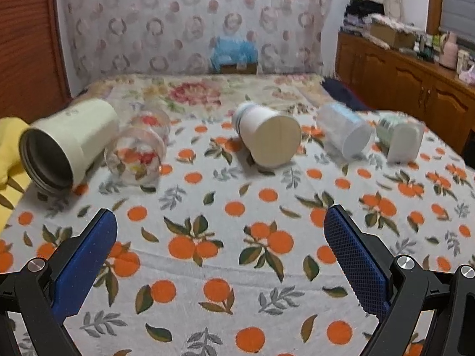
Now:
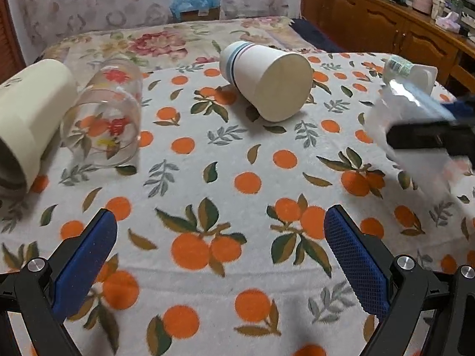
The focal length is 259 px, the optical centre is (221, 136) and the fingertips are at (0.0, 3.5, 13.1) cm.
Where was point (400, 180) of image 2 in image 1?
[366, 220]
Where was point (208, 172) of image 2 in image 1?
[207, 198]
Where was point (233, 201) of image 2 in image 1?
[220, 219]
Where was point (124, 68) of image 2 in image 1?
[157, 115]
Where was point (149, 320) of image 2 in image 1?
[141, 286]
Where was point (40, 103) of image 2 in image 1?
[92, 132]
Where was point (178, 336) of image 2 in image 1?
[158, 300]
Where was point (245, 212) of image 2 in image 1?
[227, 227]
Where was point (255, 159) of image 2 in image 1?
[245, 192]
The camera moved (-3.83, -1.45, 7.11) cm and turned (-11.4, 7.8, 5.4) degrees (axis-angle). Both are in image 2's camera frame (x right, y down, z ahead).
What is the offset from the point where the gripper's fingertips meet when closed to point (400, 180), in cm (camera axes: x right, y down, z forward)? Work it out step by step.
Same point in image 1: (366, 220)
Lens distortion: too large to triangulate
Depth ≈ 19.3 cm
Right of the camera ≈ 16.4 cm
Down from the camera ≈ 4.0 cm
From the fingertips = (right, down, depth) − fingertips = (16.4, 4.0, 19.3) − (0.0, 3.5, 13.1) = (16.4, 0.5, 6.2) cm
Is that point where the fingertips would close? no
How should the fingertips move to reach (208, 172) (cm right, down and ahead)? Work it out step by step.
Same point in image 1: (207, 198)
Lens distortion: small
Corrected for the turn = (207, 198) rotated by (11.4, -7.8, -5.4) degrees = (175, 149)
Disparity in x = 175 − 208 = -33 px
Pixels from centre = 175 − 221 = -46 px
Depth = (focal length × move right − pixels from centre × move ahead) / disparity = (259 × (-3.83) − (-46) × 7.11) / (-33) = (-991.97 − (-327.06)) / (-33) = -664.91 / (-33) = 20.1 cm
Right of the camera = (x − centre x) × depth / focal length = (208 − 221) × 20.1 / 259 = -1.0 cm
Down from the camera = (y − centre y) × depth / focal length = (172 − 136) × 20.1 / 259 = 2.8 cm
From the fingertips = (right, down, depth) − fingertips = (-1.0, 2.8, 20.1) − (0.0, 3.5, 13.1) = (-1.0, -0.7, 7.0) cm
Is that point where the fingertips would close? no
